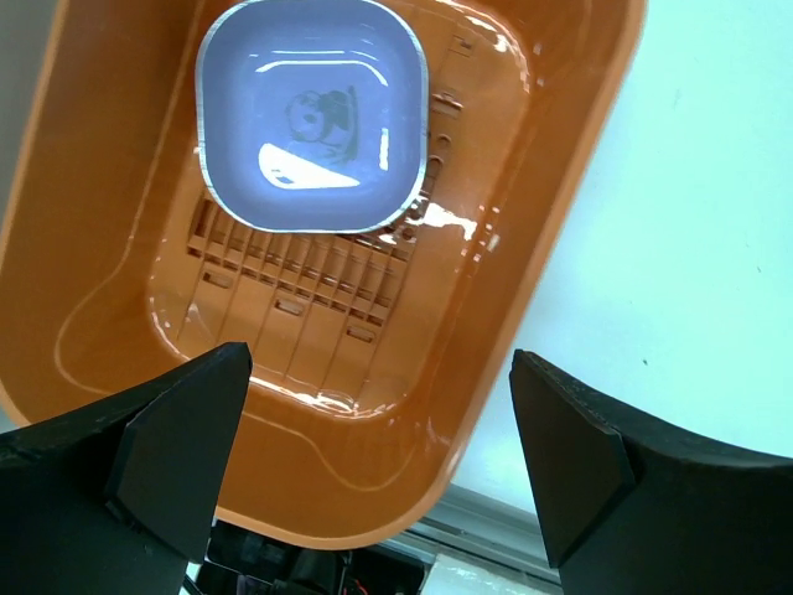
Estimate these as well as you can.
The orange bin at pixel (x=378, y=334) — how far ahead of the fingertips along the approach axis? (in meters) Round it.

0.16 m from the fingertips.

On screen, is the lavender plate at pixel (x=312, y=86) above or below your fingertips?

The lavender plate at pixel (x=312, y=86) appears above the fingertips in the camera image.

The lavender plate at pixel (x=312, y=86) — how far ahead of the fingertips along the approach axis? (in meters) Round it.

0.25 m from the fingertips.

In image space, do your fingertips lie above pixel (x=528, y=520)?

Yes.

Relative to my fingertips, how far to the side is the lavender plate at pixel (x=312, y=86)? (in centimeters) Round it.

Just about 6 cm left.

